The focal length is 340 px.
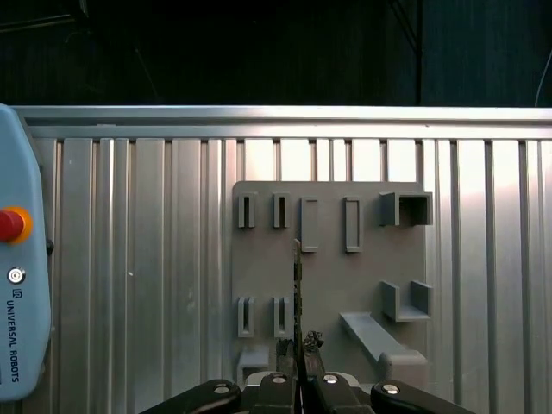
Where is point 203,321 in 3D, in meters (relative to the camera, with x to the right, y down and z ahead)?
(-0.076, 0.118, 0.366)

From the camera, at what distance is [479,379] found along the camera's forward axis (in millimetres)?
373

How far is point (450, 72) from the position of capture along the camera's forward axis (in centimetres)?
122.2

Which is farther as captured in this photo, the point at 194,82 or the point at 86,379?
the point at 194,82

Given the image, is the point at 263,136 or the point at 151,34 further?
the point at 151,34

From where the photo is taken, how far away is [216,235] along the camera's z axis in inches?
14.51

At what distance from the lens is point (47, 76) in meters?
1.16

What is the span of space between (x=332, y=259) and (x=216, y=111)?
203 millimetres

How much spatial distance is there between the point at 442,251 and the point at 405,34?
1.05 meters

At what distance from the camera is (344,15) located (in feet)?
3.95

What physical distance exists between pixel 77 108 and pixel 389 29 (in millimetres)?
1171

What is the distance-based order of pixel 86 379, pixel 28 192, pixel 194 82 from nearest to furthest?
pixel 28 192 → pixel 86 379 → pixel 194 82

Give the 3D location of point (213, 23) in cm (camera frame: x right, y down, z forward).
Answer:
(-21.5, -65.8, 118.7)

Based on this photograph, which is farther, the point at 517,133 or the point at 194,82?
the point at 194,82

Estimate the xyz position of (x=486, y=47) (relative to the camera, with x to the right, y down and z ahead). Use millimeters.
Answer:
(772, -600, 1236)

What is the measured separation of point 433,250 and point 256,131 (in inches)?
9.21

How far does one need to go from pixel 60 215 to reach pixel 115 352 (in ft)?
0.52

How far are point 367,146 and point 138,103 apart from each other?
102.1 cm

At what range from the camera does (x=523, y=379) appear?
14.73 inches

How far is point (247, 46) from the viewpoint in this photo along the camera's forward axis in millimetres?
1187

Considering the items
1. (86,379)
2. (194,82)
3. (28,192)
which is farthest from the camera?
(194,82)

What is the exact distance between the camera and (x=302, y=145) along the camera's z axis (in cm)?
37.5

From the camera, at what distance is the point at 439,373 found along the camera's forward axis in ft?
1.22
